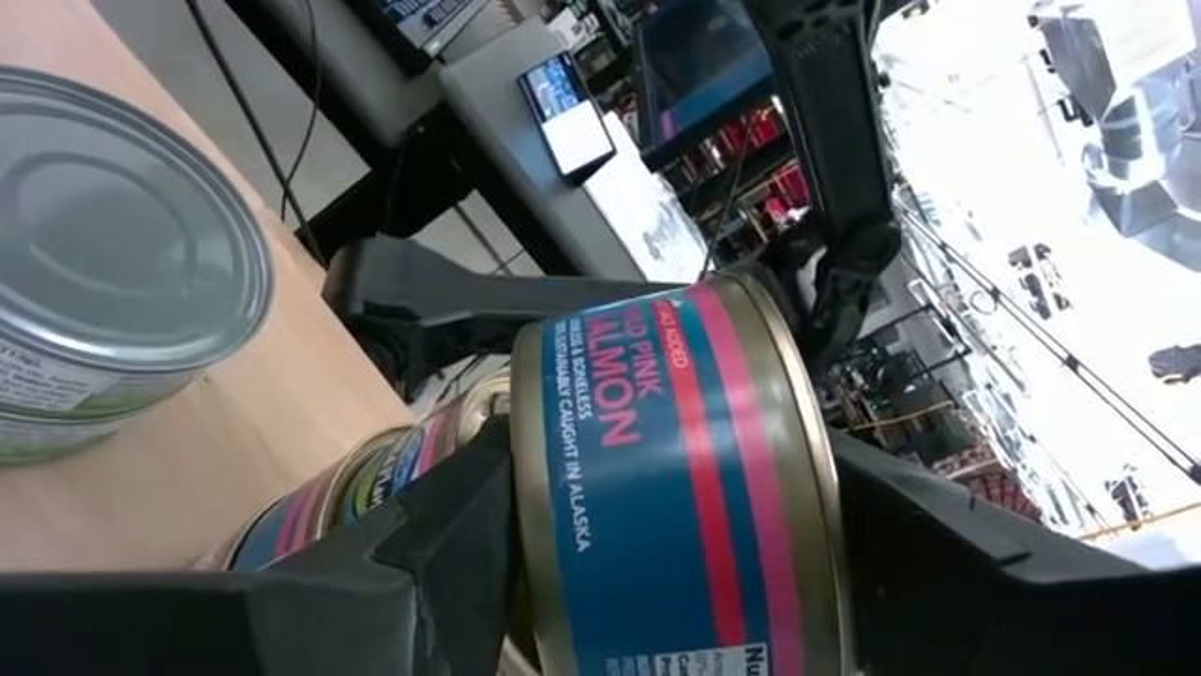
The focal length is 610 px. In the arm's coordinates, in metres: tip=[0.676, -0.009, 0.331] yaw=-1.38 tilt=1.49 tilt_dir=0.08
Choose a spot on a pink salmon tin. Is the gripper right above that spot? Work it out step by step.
Pink salmon tin: pixel (667, 479)
Going straight down, the gripper lands at: (665, 445)
Gap right in the picture ≈ -0.005 m
Gap up in the picture ≈ -0.014 m
Picture right, in the arm's axes = (cos(yaw), sin(yaw)) = (cos(-1.38), sin(-1.38)) = (0.190, -0.982)
Picture up, in the arm's axes = (-sin(yaw), cos(yaw)) = (0.982, 0.190)
Move = gap right · picture right + gap up · picture up = -0.005 · (0.190, -0.982) + (-0.014) · (0.982, 0.190) = (-0.015, 0.002) m
Target = tip + move = (0.676, -0.009) + (-0.015, 0.002) = (0.661, -0.007) m
Distance to move = √((-0.015)² + 0.002²) = 0.015 m
Lined up (within 0.02 m)? 0.015 < 0.02, so yes
